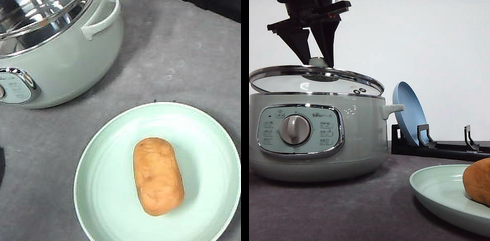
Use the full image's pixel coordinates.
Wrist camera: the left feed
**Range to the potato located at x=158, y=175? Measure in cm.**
approx. 40.5cm

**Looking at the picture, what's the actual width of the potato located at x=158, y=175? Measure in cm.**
approx. 5.1cm

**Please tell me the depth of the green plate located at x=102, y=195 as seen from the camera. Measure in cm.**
approx. 45.8cm

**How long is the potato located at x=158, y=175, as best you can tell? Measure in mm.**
approx. 87mm

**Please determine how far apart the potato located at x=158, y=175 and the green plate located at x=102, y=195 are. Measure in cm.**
approx. 9.2cm

